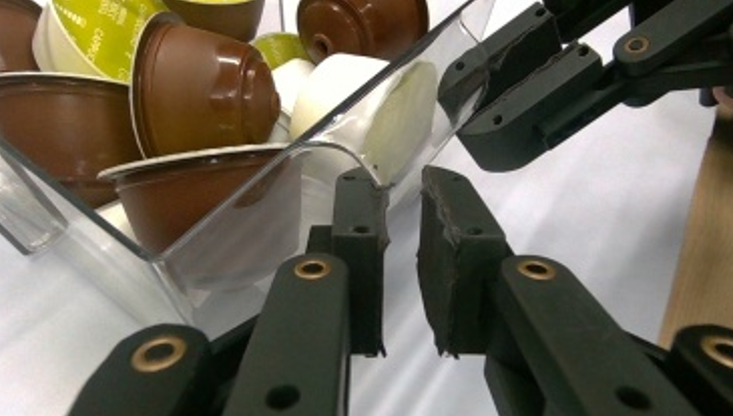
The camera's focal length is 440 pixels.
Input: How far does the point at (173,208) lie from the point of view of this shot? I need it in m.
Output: The point at (173,208) lies at roughly 0.095 m from the camera.
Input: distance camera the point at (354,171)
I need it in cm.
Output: Looking through the camera, the point at (354,171) is about 9.8 cm away.
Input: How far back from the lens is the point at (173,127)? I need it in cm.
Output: The point at (173,127) sits 11.6 cm from the camera.
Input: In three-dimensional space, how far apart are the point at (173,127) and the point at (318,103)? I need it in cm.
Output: The actual distance between the point at (173,127) and the point at (318,103) is close to 3.9 cm.
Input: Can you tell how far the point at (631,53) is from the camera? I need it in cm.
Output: The estimated depth of the point at (631,53) from the camera is 10.4 cm.
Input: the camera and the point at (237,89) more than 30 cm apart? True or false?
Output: False
